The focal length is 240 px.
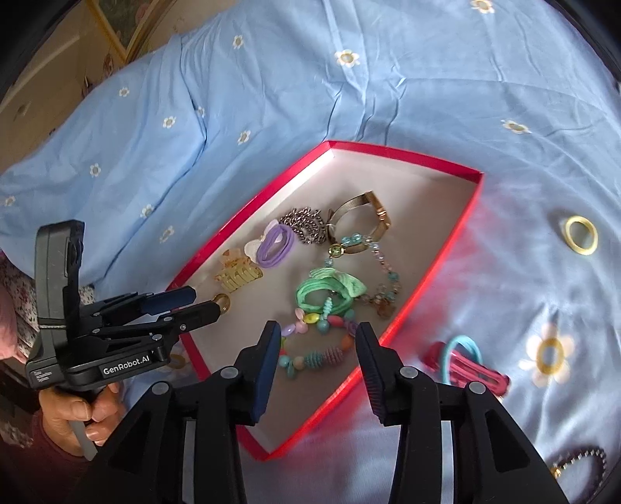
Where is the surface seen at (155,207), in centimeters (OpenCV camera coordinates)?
(-46.6, -17.2, 56.9)

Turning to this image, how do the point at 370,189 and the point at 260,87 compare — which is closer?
the point at 370,189

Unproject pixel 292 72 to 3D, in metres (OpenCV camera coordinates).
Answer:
(-0.051, -0.429, 0.397)

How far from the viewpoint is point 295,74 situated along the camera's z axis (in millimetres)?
397

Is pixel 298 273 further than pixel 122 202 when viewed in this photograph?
No

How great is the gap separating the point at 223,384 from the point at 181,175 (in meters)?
0.743

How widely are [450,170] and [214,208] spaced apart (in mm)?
356

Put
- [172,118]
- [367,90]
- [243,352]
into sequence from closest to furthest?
[243,352] < [367,90] < [172,118]

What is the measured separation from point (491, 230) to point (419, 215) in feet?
0.224

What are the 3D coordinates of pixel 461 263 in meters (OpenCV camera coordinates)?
(0.112, -0.002, 0.159)

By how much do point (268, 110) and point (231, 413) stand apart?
1.974 feet

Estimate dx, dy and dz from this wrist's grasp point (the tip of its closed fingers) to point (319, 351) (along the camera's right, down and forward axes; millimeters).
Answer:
(2, 24, 32)

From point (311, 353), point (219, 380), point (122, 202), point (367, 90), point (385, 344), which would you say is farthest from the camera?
point (122, 202)

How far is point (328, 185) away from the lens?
27.6 centimetres

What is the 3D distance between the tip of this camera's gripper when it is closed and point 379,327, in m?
0.052

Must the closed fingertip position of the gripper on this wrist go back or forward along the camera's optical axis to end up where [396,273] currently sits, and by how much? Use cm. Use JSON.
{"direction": "forward", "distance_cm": 4.4}

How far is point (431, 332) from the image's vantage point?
0.139m

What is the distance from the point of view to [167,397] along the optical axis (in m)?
0.060

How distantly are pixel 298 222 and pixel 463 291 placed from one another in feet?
0.570

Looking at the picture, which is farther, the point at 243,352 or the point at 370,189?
the point at 370,189

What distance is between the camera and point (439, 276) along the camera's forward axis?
16.1 centimetres

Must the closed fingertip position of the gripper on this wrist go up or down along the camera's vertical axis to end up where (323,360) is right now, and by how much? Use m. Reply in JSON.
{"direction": "down", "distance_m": 0.028}

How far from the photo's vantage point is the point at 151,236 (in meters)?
0.464

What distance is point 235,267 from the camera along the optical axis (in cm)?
21.5

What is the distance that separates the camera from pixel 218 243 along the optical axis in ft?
0.852

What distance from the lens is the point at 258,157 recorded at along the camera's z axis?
44.0cm

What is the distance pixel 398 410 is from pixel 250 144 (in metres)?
0.569
